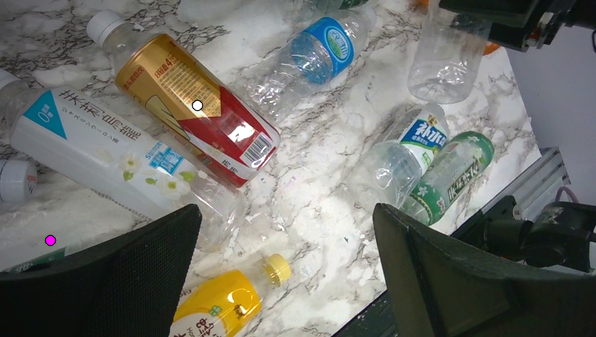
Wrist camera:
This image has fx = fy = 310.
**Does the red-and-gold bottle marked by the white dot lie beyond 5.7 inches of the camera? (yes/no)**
Yes

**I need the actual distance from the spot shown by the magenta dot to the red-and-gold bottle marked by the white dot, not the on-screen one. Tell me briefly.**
roughly 6.6 inches

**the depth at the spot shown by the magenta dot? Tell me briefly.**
The spot shown by the magenta dot sits about 9.9 inches away.

